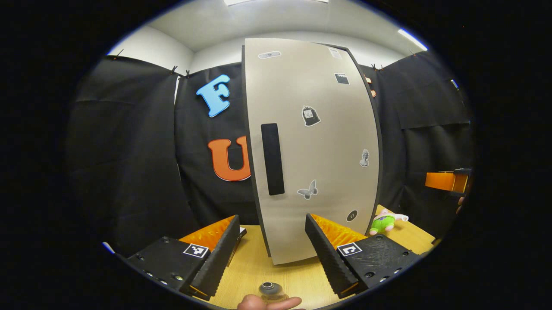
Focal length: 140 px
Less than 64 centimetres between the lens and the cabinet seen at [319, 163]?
yes
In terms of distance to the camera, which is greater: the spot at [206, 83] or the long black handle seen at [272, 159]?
the spot at [206, 83]
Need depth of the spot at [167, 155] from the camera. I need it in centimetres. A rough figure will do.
approx. 68 centimetres
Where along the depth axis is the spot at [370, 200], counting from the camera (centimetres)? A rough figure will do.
approx. 34 centimetres
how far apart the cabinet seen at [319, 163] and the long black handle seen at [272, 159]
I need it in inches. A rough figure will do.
approx. 4 inches
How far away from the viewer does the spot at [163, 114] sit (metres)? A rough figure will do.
approx. 0.64 metres
